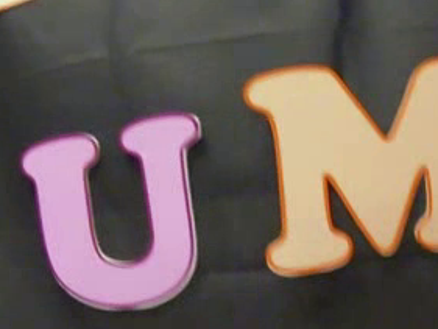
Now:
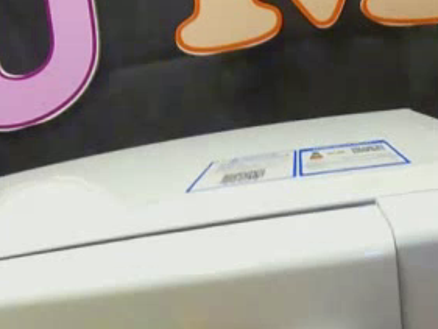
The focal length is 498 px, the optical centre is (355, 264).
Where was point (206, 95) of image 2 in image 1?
[287, 306]
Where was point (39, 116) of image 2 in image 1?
[138, 302]
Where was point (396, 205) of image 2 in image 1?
out of view
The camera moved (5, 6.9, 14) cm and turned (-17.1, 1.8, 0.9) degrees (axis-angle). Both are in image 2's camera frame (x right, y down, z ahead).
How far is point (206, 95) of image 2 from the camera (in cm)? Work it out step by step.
Match in image 1: (287, 306)
Lens distortion: too large to triangulate
Depth by eye ≈ 48.5 cm
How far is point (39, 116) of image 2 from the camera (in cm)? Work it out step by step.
Match in image 1: (138, 302)
Lens distortion: too large to triangulate
Depth by eye ≈ 46.6 cm
